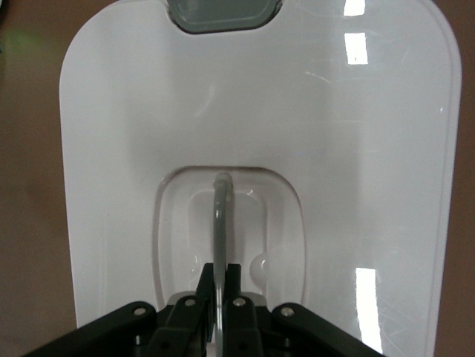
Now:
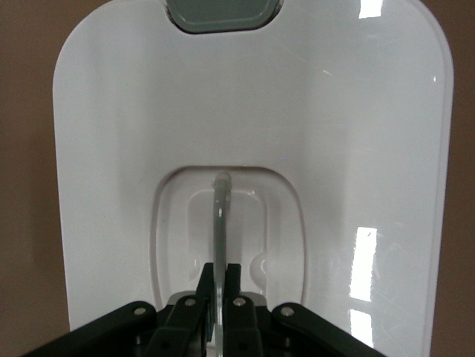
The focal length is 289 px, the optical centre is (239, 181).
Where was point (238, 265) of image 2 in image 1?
on the gripper
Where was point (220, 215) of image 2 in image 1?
moved
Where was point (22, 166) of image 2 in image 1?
hidden
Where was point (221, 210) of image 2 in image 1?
moved
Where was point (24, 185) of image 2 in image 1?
hidden
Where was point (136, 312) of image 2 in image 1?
on the gripper
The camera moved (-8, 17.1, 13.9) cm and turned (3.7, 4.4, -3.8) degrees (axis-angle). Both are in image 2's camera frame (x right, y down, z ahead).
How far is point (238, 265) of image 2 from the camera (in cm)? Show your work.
In image 1: it moves with the camera, so can't triangulate
Depth ≈ 15.7 cm
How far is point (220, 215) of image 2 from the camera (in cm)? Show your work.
In image 1: it moved, so can't triangulate
Depth ≈ 16.4 cm
